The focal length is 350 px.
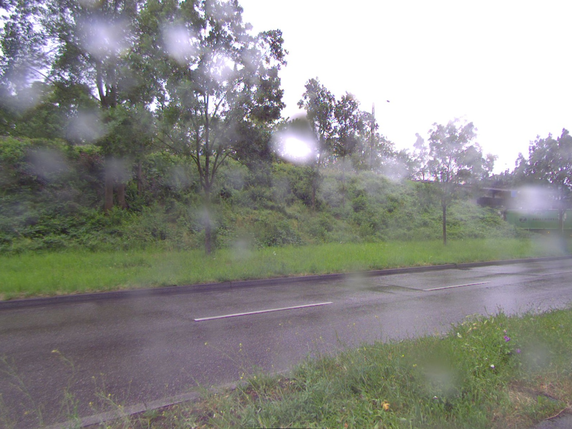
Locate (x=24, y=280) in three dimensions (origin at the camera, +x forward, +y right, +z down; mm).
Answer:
(7945, -5932, 1434)

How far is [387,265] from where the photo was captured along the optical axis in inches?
509

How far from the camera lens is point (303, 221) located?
2072cm

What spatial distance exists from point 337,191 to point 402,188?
7.69 meters

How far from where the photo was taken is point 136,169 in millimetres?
18810

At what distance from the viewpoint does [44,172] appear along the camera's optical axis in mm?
17501

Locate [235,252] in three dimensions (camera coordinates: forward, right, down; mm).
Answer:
(14368, -2069, 1487)

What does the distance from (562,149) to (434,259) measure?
20725mm

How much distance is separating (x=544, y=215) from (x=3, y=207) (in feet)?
180

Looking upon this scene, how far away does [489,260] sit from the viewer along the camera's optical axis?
16.0 m

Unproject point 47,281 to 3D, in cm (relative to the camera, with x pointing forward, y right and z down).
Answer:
(809, -551, 148)

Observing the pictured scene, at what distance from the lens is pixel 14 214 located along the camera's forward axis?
14.6 metres

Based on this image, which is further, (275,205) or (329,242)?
(275,205)

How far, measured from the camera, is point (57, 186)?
17262 millimetres

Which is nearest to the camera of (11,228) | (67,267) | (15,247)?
(67,267)

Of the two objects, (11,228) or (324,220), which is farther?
(324,220)

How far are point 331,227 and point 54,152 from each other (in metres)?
15.7

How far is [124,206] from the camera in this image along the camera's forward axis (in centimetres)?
1773

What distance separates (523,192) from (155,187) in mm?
30785

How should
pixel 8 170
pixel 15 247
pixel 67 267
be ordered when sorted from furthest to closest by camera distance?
pixel 8 170
pixel 15 247
pixel 67 267

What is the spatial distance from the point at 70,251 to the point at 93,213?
11.7 ft

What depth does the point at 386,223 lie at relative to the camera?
24894 millimetres

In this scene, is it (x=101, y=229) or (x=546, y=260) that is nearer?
(x=101, y=229)
